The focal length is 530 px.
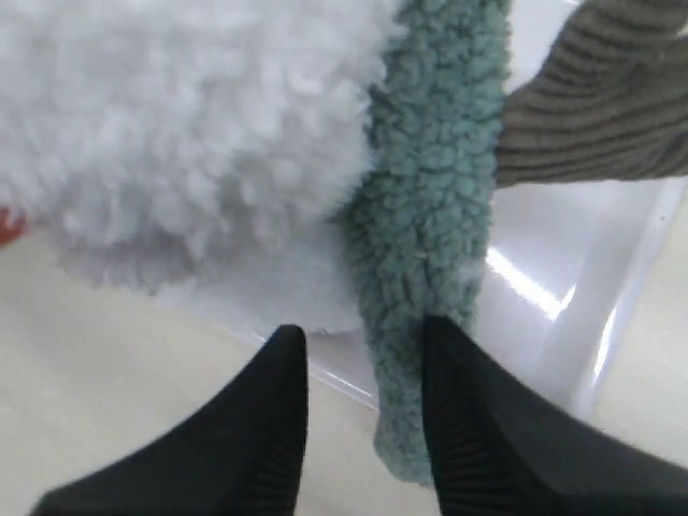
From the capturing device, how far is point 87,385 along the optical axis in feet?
0.812

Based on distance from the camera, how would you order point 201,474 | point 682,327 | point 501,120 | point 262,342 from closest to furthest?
point 201,474 → point 501,120 → point 682,327 → point 262,342

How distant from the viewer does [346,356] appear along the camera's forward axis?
0.224m

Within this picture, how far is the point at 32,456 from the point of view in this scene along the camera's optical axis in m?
0.248

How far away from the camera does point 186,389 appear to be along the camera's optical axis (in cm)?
23.7

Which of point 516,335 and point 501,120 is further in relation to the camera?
point 516,335

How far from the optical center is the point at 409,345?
0.396 ft

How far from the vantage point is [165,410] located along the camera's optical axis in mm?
238

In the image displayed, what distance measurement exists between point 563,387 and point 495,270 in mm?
51

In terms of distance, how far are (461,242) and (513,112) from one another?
0.025 meters

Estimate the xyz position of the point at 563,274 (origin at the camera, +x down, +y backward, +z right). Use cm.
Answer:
(1.5, -21.0, 8.7)

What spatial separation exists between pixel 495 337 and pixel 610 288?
4.6cm

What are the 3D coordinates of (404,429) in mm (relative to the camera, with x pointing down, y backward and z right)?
(52, -144, 17)

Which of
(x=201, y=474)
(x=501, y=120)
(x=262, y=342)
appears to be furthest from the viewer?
(x=262, y=342)

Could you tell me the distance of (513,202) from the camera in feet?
0.714

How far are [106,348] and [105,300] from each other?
0.073ft

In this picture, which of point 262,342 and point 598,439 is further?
point 262,342

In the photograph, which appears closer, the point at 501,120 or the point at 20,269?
the point at 501,120

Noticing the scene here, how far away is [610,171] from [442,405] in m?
0.054

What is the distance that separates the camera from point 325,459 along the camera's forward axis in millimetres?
221

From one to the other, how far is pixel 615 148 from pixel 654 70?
1.4cm

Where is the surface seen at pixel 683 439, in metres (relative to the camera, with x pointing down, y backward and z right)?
(0.074, -0.194, 0.124)

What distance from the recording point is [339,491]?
0.218 m
